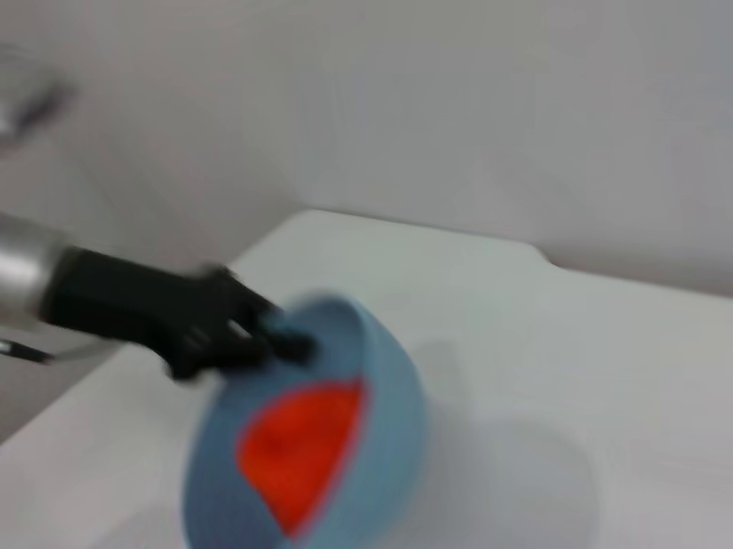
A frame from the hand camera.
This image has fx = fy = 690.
Input: Depth of the surface at 617,138 from the viewer? Round it.
Output: 0.49 m, roughly.
Input: So how far away from us is the surface at 627,469 in this picture? Round it.
Output: Depth: 0.40 m.
Input: What's the distance from my viewpoint to the surface at 167,343? Round it.
Output: The surface at 167,343 sits about 0.41 m away.
Input: Estimate depth: the surface at 515,153. Round it.
Output: Around 0.56 m.
Input: How far into the scene is the surface at 543,286, counting from the camera? Round it.
Output: Depth: 0.56 m.
